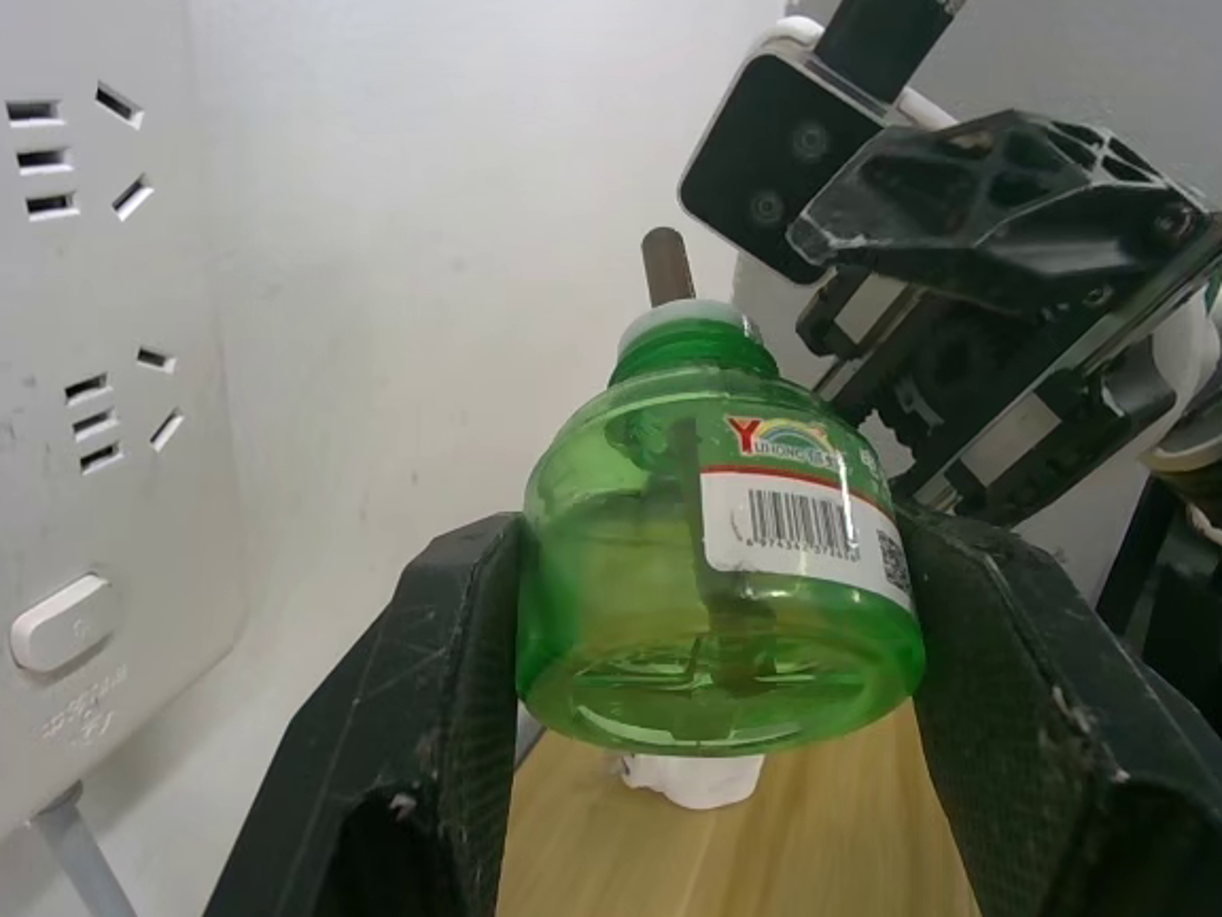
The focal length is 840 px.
width of the translucent green liquid bottle @ <713, 597>? A rough figure will do.
39mm
What is the real-world size of the translucent green liquid bottle @ <713, 597> at its longest? A rough figure will do.
56mm
